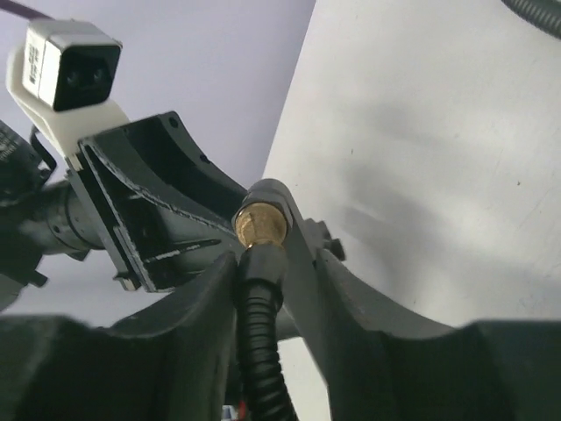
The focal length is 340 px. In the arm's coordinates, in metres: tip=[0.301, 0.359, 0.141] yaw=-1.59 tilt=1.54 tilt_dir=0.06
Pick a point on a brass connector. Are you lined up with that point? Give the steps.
Brass connector: at (261, 224)
Where the gripper would land if lowered straight down: (483, 296)
Gap right in the picture ≈ -0.004 m
Gap up in the picture ≈ 0.017 m
Picture right, in the arm's axes = (cos(yaw), sin(yaw)) = (cos(-1.59), sin(-1.59)) = (-0.019, -1.000)
Picture up, in the arm's axes = (-sin(yaw), cos(yaw)) = (1.000, -0.019)
Move = gap right × picture right + gap up × picture up = -0.004 × (-0.019, -1.000) + 0.017 × (1.000, -0.019) = (0.017, 0.004) m
New position = tip + move = (0.301, 0.359) + (0.017, 0.004) = (0.318, 0.363) m
Length of the move = √(0.017² + 0.004²) = 0.017 m
Lined up (within 0.02 m)? 0.017 < 0.02, so yes
